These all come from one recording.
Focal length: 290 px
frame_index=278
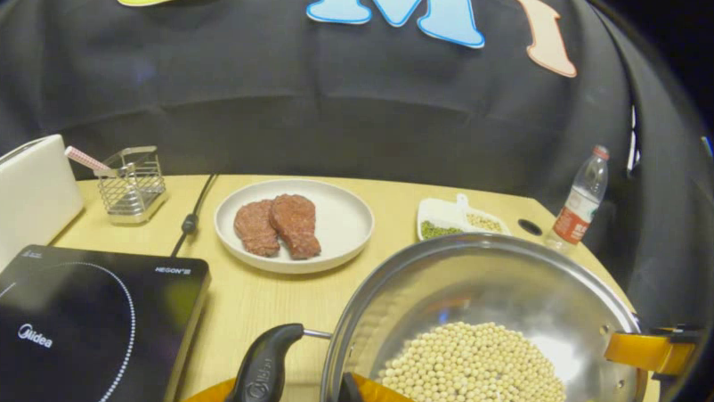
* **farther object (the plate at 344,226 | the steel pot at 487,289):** The plate
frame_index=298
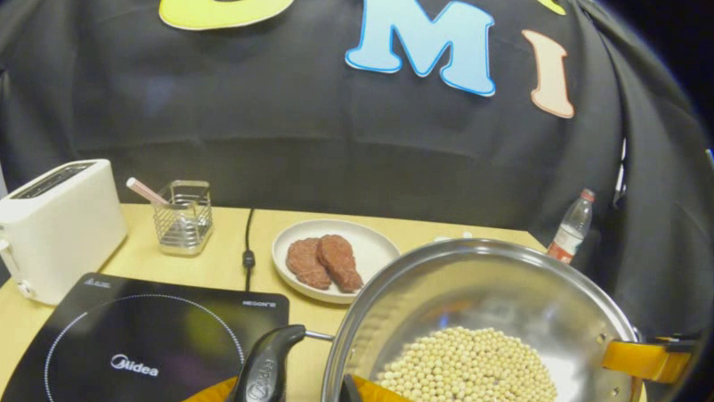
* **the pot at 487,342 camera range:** 19.5 cm
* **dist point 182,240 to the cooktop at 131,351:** 26.3 cm
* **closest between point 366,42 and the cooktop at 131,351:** The cooktop at 131,351
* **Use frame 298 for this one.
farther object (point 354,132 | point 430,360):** Point 354,132
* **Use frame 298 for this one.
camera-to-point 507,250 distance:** 22.3 cm
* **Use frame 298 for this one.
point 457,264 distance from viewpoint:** 21.2 cm
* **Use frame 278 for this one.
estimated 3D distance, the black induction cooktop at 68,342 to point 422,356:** 27.9 cm
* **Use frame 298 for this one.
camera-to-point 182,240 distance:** 39.7 cm
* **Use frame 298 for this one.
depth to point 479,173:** 69.9 cm
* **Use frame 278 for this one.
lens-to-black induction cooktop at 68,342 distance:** 10.2 cm
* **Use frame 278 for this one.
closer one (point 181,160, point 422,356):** Point 422,356
